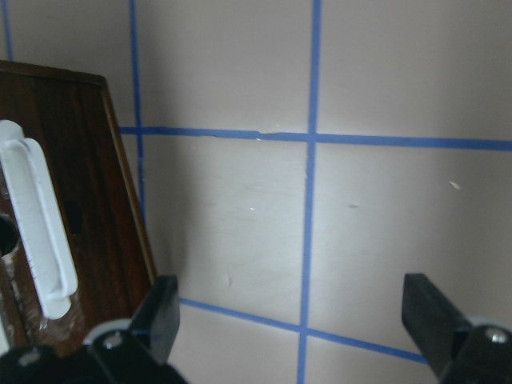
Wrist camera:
gap fingertips the handle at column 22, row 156: 325 millimeters
